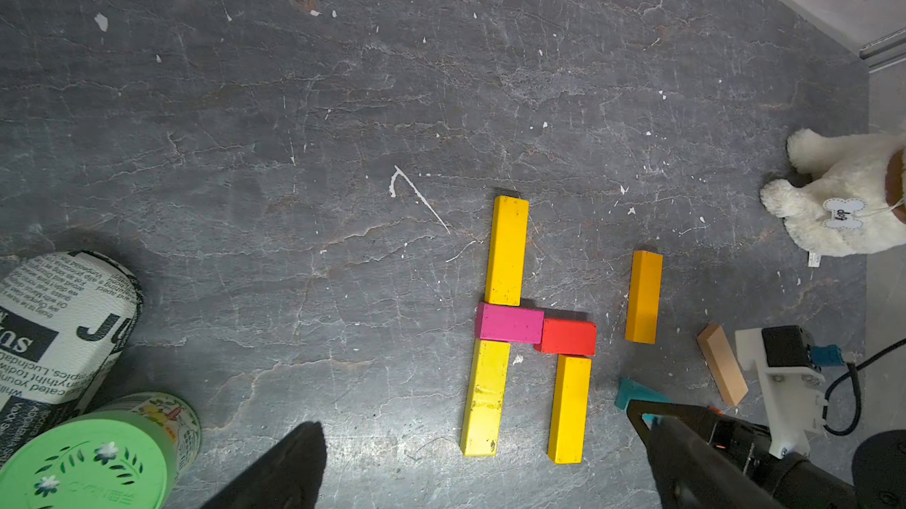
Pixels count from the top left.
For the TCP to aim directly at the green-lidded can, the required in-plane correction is 8.0 inches to the left and 3.5 inches down.
